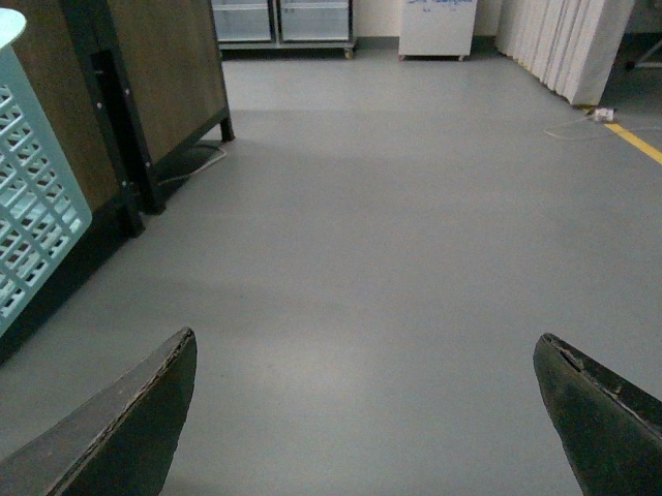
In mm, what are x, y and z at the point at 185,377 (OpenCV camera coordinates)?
(-32, 28, 91)

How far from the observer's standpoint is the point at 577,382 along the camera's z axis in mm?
83

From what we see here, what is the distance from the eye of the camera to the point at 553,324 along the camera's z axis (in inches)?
31.96

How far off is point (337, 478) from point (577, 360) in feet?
1.91

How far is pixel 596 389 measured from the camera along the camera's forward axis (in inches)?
3.08

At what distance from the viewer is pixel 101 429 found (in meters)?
0.07

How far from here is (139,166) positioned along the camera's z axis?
3.519 ft

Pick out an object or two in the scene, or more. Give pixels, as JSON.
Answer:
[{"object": "basket", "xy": [26, 207]}, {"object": "grey floor", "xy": [392, 207]}]

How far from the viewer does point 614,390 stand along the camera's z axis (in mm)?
76

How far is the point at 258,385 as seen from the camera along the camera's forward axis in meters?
0.71

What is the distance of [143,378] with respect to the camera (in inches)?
3.07

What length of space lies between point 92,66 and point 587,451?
1.11m

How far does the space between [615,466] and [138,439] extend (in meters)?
0.09

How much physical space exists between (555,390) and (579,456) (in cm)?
1.3

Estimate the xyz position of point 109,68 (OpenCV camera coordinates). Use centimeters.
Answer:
(-51.9, -43.1, 95.4)
